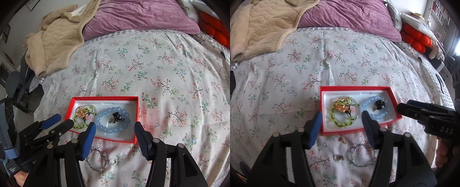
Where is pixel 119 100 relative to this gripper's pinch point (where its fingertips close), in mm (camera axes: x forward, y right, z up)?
(71, 9, 37)

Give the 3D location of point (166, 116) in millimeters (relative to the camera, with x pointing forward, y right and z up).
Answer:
(184, 122, -36)

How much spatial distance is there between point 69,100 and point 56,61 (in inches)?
14.40

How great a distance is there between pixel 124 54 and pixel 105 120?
244 mm

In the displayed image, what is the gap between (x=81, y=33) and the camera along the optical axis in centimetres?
40.6

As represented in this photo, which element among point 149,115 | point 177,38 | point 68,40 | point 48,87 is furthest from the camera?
point 48,87

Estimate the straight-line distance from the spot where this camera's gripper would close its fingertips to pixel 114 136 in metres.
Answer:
0.055

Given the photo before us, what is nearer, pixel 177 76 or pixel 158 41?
pixel 177 76

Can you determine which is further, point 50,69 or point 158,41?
point 50,69

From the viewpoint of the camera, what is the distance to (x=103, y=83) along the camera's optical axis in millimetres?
288

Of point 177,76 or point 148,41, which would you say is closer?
point 177,76

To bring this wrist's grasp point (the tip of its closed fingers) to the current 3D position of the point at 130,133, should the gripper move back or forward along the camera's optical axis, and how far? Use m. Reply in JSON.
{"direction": "forward", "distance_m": 0.034}

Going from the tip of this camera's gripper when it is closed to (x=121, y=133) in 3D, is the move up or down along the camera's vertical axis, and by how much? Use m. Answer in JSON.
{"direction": "down", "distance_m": 0.028}

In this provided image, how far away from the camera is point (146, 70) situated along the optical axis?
25.7 cm

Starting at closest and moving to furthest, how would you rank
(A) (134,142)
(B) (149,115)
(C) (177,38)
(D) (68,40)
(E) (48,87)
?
(A) (134,142) → (B) (149,115) → (C) (177,38) → (D) (68,40) → (E) (48,87)

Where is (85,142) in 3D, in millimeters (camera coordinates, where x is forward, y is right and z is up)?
(74, -28, -39)

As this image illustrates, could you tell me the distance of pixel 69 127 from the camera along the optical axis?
0.147 metres

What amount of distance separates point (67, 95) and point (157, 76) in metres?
0.332

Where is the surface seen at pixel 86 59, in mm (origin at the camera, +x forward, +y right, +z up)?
(349, -127, 185)

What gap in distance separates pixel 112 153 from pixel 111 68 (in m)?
0.272

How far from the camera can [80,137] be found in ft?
0.264

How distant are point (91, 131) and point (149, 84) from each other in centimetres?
20.2

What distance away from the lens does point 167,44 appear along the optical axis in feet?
0.811

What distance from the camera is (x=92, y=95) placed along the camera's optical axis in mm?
281

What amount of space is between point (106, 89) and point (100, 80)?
49 millimetres

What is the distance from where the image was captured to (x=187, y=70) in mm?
204

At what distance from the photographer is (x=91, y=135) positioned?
0.094 metres
